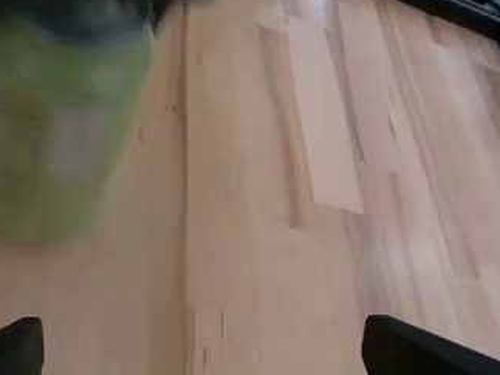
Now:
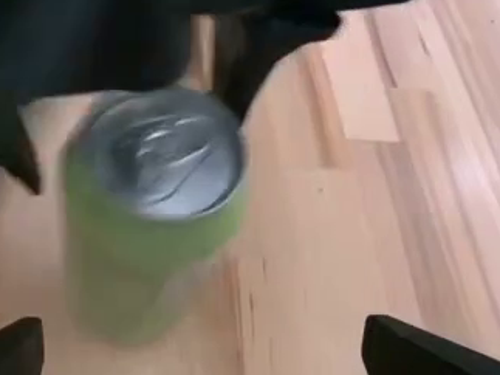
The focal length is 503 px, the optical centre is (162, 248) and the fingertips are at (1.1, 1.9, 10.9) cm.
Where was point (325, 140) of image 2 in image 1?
[295, 200]
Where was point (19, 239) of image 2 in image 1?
out of view
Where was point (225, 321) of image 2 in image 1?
[175, 372]
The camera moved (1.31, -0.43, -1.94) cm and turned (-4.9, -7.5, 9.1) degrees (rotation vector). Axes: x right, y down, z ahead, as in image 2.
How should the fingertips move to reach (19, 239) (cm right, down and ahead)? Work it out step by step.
In image 1: out of view, so can't triangulate
Depth by eye ≈ 26.9 cm
Right of the camera = (x - centre x) · depth / focal length = (19 - 162) · 26.9 / 503 = -7.6 cm
Down from the camera = (y - centre y) · depth / focal length = (239 - 248) · 26.9 / 503 = -0.5 cm
From the fingertips = (right, down, depth) - fingertips = (-7.6, -0.5, 26.9) - (1.1, 1.9, 10.9) = (-8.7, -2.4, 16.0) cm
Would the fingertips close on that exact spot? no
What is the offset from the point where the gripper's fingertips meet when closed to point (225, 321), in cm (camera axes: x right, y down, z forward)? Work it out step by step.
In image 1: (175, 372)
Lens distortion: small
With the camera's turn undone = (175, 372) rotated by (4.9, 7.5, -9.1) degrees = (257, 320)
Parallax in x = 257 - 225 = 32 px
Pixels from centre = 257 - 162 = 95 px
Depth = (focal length · move right - pixels from centre · move ahead) / parallax = (503 · 1.31 - 95 · (-1.94)) / 32 = (658.93 - (-184.3)) / 32 = 843.23 / 32 = 26.4 cm
Right of the camera = (x - centre x) · depth / focal length = (225 - 162) · 26.4 / 503 = 3.3 cm
Down from the camera = (y - centre y) · depth / focal length = (321 - 248) · 26.4 / 503 = 3.8 cm
From the fingertips = (right, down, depth) - fingertips = (3.3, 3.8, 26.4) - (1.1, 1.9, 10.9) = (2.2, 1.9, 15.5) cm
Would the fingertips close on that exact spot? no
